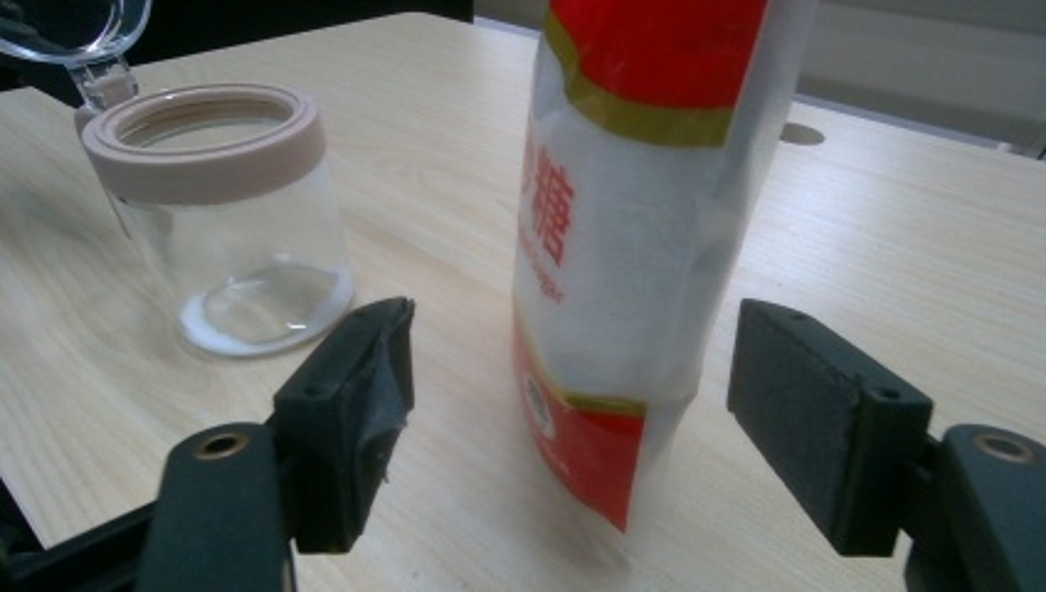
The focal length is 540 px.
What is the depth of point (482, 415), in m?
0.212
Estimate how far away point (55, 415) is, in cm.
20.8
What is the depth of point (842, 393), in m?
0.072
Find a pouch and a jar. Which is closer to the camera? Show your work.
Pouch: pixel (630, 247), depth ≈ 11.3 cm
Jar: pixel (228, 223), depth ≈ 19.2 cm
Depths: 11.3 < 19.2
Closer to the camera: pouch
